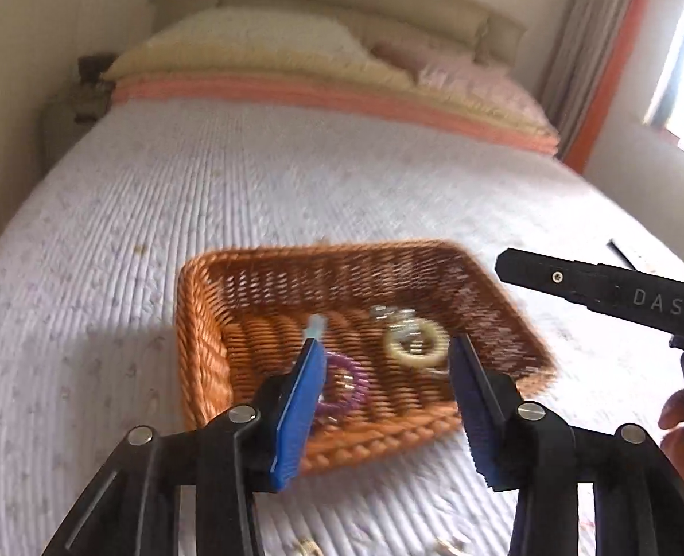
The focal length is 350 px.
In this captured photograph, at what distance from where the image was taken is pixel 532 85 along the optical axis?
5.974ft

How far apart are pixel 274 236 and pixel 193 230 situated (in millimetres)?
103

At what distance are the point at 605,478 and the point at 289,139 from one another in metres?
0.757

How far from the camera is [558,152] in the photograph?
1.766 meters

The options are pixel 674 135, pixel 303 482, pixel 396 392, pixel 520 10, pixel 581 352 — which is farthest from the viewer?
pixel 520 10

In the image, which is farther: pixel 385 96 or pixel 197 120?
pixel 385 96

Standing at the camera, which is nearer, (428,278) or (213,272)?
(213,272)

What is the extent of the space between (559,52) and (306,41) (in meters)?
1.812

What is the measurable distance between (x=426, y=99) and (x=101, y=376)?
118.7 centimetres

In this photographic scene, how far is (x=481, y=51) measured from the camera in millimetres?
1501

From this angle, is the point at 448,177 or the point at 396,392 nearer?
the point at 396,392

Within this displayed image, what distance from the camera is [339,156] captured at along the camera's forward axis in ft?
2.266

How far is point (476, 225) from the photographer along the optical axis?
58.0cm

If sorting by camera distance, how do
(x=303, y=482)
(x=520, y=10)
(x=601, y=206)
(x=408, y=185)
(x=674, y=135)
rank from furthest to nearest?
(x=520, y=10), (x=674, y=135), (x=601, y=206), (x=408, y=185), (x=303, y=482)

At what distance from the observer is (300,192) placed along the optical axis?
21.07 inches

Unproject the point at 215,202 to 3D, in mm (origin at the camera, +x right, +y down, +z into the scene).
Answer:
(-178, -102, 464)

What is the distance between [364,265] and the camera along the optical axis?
1.106 feet

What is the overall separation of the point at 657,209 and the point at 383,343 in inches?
75.37

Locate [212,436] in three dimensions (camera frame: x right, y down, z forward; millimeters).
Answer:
(-32, 37, 74)

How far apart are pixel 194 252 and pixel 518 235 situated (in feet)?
1.774

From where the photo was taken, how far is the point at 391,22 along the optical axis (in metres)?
1.321

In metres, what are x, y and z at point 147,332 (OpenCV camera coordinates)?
(-0.177, 0.050, 0.282)

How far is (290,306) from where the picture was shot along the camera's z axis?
325 millimetres
